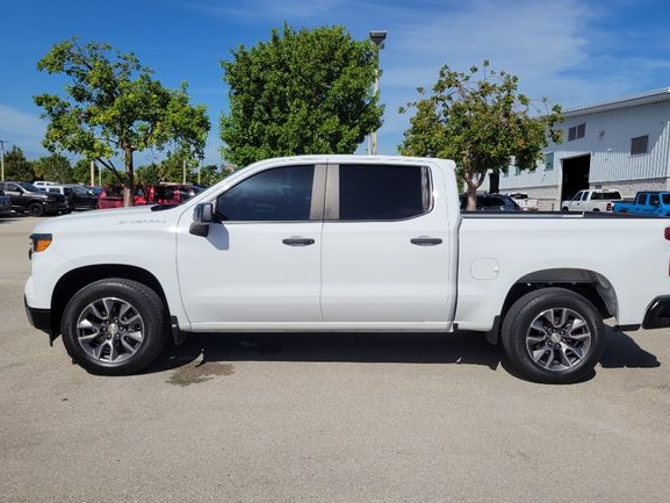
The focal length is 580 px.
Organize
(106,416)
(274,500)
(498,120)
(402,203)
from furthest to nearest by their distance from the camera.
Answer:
(498,120) > (402,203) > (106,416) > (274,500)

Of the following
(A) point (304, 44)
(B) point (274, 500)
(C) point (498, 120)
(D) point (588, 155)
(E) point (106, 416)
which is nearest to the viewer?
(B) point (274, 500)

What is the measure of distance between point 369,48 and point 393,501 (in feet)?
70.7

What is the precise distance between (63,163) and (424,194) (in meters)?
79.9

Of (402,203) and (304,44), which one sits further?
(304,44)

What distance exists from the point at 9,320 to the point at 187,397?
3867mm

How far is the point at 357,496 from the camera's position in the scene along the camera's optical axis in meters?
3.20

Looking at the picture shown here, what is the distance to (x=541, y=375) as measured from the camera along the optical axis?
499cm

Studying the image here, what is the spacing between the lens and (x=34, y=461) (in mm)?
3569

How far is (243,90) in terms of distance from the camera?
21.9 meters

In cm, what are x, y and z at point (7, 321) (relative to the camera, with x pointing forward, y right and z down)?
(716, -404, 86)

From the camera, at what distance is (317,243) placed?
4924 mm

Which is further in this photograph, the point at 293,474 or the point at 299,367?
the point at 299,367

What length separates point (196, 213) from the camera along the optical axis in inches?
189

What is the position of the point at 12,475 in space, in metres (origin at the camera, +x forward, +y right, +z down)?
(3.40, -1.90, 1.32)

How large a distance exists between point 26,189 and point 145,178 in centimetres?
3543

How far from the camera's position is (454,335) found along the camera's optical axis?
6.67 meters

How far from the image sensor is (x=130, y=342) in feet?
16.7

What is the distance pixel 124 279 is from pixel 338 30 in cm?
1888

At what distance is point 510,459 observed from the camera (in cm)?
363

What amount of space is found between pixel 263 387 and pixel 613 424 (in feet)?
9.05

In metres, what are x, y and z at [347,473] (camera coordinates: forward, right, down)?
(3.45, 0.08, 1.34)

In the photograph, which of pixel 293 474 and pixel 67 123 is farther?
pixel 67 123
